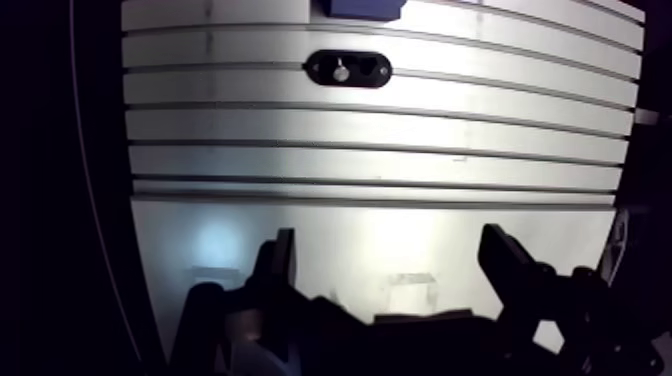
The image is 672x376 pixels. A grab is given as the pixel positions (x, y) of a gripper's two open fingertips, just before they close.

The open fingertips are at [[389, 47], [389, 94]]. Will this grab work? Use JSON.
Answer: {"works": false, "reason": "slips"}

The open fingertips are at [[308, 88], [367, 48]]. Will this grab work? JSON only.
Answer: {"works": false, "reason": "slips"}

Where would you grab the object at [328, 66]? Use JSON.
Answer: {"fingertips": [[349, 93], [350, 43]]}

